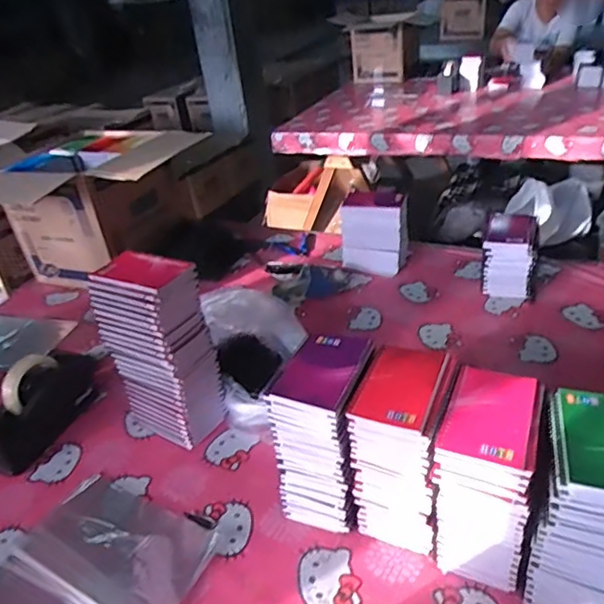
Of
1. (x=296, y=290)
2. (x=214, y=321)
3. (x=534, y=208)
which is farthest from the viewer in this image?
(x=534, y=208)

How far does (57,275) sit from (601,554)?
1.320 meters

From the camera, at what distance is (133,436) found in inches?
35.87

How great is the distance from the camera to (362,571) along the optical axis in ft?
2.180

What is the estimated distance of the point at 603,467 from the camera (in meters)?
0.513

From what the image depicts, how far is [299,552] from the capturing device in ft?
2.295

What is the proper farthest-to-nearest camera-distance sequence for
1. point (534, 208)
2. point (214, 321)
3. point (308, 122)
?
point (308, 122)
point (534, 208)
point (214, 321)

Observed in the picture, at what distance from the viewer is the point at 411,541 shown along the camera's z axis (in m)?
0.691

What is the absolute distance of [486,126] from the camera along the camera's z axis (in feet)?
7.725

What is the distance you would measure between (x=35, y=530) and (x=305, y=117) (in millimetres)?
2453

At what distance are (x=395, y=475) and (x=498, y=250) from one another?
621 mm

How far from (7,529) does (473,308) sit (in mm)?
897

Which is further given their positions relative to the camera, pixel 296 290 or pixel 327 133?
pixel 327 133

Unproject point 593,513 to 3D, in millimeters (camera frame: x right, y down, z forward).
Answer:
(268, 194, 505)

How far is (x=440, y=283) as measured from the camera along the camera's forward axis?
4.012 ft

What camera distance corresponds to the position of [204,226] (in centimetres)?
148.3

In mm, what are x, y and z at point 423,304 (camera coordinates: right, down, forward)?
(257, 4, 1164)

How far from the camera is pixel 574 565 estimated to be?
21.77 inches

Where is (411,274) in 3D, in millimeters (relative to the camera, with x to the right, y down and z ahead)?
(256, -65, 1281)

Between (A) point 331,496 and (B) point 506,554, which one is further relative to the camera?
(A) point 331,496

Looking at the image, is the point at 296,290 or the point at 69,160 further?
the point at 69,160

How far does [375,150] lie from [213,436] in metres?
1.881

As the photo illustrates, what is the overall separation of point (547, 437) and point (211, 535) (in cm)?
44.4
